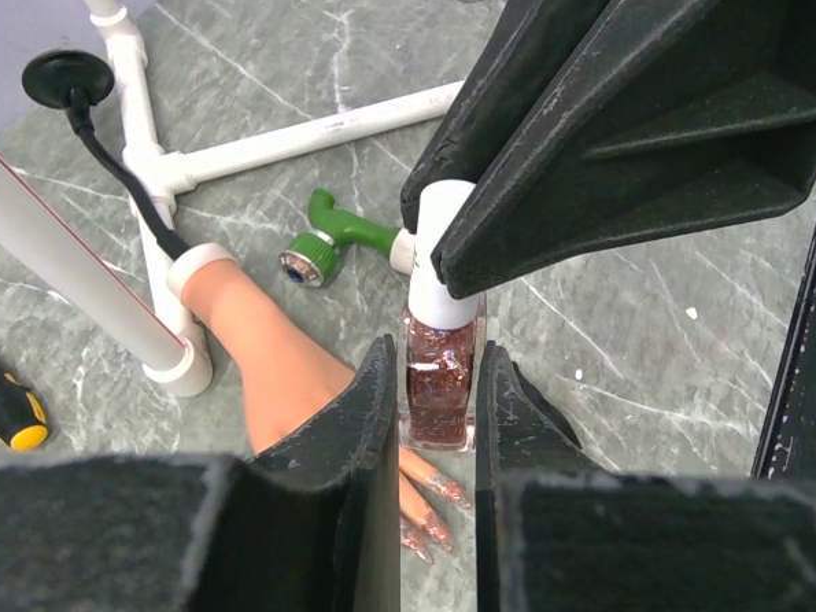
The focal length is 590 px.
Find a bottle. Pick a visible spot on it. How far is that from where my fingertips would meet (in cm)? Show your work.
Where the fingertips would meet: pixel (450, 356), depth: about 14.9 cm
Bottle: pixel (440, 336), depth: about 13.3 cm
Forward = object depth - fingertip depth = 13.3 - 14.9 = -1.6 cm
Right of the fingertips: about -0.1 cm
Down from the fingertips: about -0.6 cm
Distance = sqrt(forward^2 + right^2 + down^2) = sqrt((-1.6)^2 + (-0.1)^2 + (-0.6)^2) = 1.7 cm
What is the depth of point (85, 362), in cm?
43.8
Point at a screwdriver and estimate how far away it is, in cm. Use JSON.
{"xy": [8, 405], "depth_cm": 39.4}
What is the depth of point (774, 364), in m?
0.446
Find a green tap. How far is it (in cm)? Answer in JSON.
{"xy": [340, 228], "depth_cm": 47.2}
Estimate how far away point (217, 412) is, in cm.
42.1
